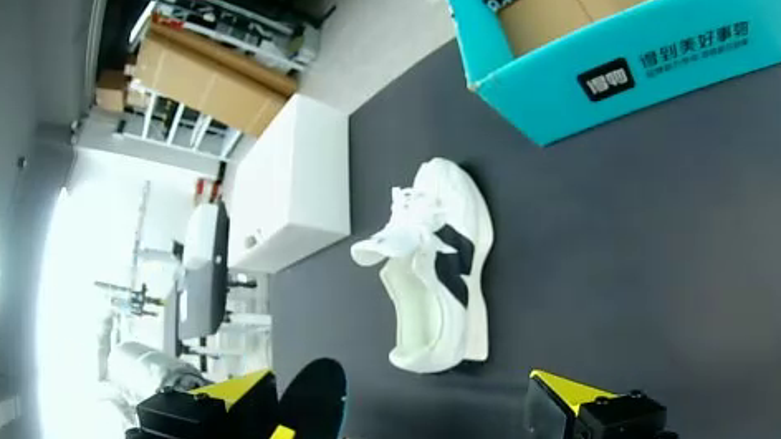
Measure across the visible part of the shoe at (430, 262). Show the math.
Actual size: about 23.6 cm
Edges: (404, 189), (465, 360)
Size in pixels = sqrt((465 - 404)^2 + (360 - 189)^2) = 182 px
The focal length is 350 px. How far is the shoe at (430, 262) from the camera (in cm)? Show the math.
Depth = focal length * actual size / size in pixels = 350 * 23.6 / 182 = 45.4 cm
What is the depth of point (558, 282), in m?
0.380
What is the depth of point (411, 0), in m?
2.101
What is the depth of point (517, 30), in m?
0.447
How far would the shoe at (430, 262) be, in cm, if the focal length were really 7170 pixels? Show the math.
Depth = focal length * actual size / size in pixels = 7170 * 23.6 / 182 = 929.7 cm
